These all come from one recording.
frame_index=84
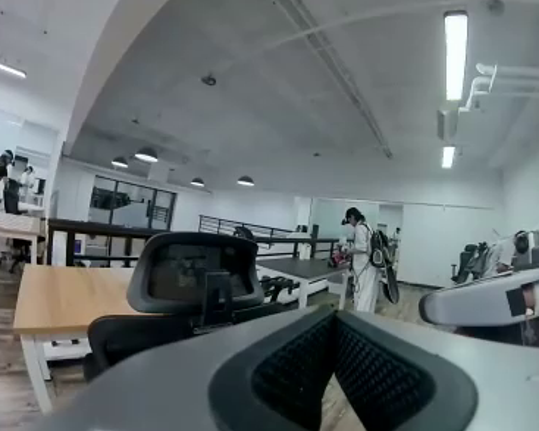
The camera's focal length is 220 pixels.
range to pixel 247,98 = 13.4ft.
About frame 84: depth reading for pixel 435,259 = 14.6ft.
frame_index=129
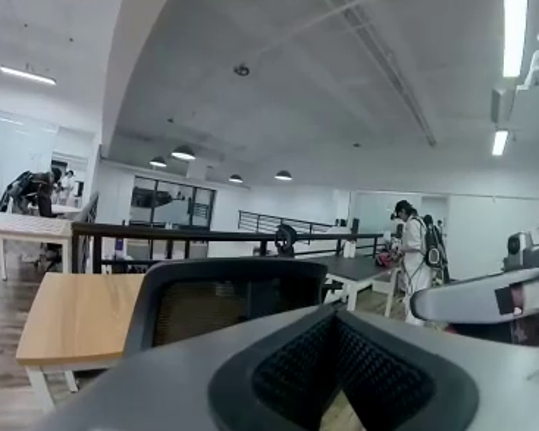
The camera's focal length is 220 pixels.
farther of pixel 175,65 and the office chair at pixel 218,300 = Pixel 175,65.
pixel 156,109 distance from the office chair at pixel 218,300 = 21.2ft.
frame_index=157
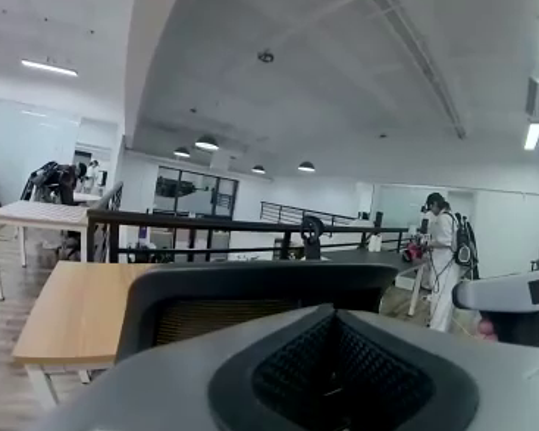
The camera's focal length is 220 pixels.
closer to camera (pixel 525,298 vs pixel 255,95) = Pixel 525,298.
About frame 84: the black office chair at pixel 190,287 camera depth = 1.7ft.
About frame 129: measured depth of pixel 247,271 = 1.0ft.
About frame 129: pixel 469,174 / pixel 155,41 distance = 22.5ft.
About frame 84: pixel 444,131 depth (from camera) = 7.7ft.
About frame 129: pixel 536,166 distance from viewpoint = 8.3ft.
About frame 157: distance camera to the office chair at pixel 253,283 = 0.6ft.
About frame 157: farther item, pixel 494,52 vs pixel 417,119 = Pixel 417,119.
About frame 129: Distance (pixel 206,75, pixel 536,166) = 23.9ft.
